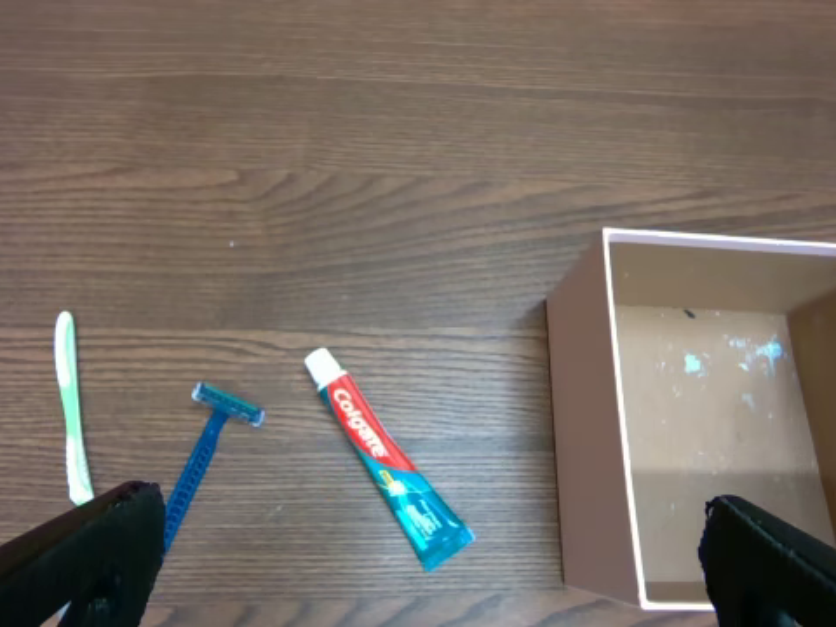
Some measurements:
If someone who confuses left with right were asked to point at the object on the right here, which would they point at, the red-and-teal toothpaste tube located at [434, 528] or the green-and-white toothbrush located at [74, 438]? the green-and-white toothbrush
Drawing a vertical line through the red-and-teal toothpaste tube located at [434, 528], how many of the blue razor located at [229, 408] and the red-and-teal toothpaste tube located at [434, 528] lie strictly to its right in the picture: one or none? none
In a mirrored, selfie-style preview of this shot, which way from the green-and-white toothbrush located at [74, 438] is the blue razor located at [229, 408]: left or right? left
